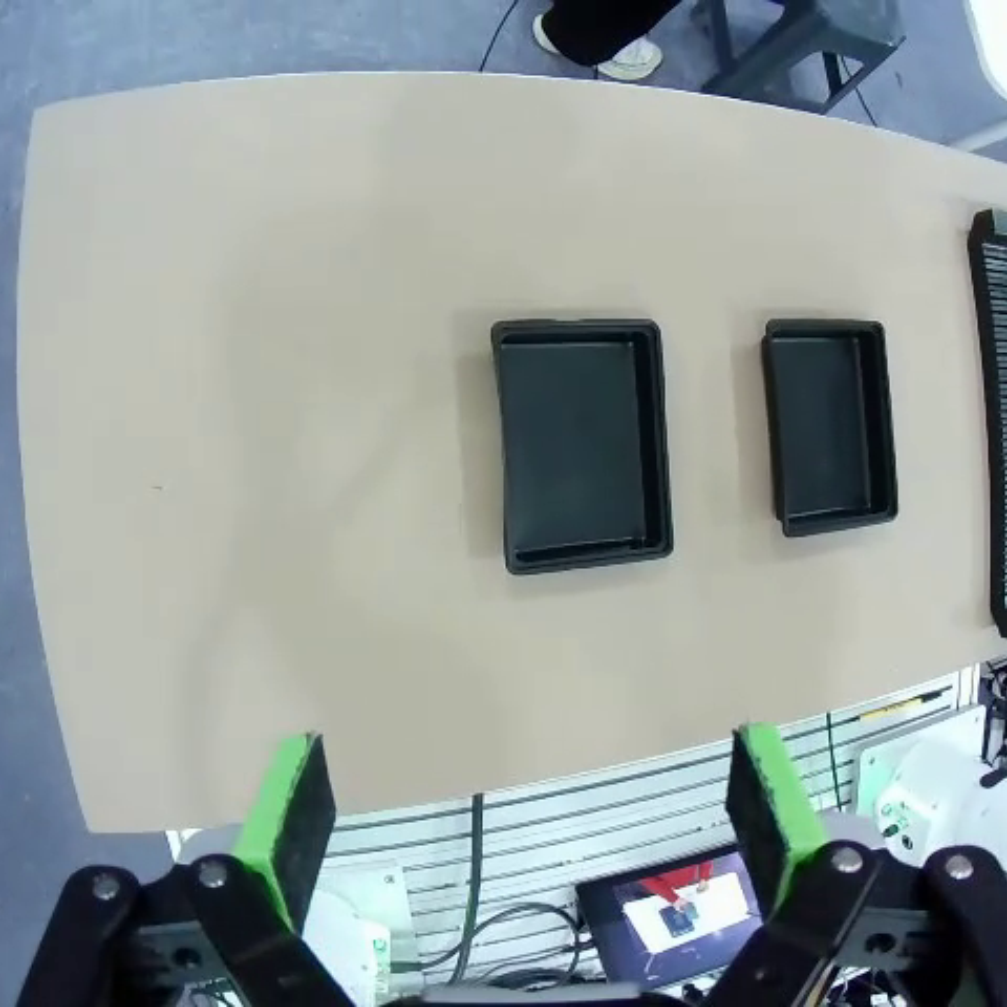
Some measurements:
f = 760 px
longest dimension the outer ESD tray at (584, 443)
In centimetres, please. Digits only. 19.1
Quick check: width of the outer ESD tray at (584, 443) in centimetres? Digits only. 13.1
What distance separates the rack-side ESD tray at (827, 426) from the camera in centimetres? Digits only. 66.9
Camera-to-outer ESD tray at (584, 443) range in centimetres? Digits only. 60.3
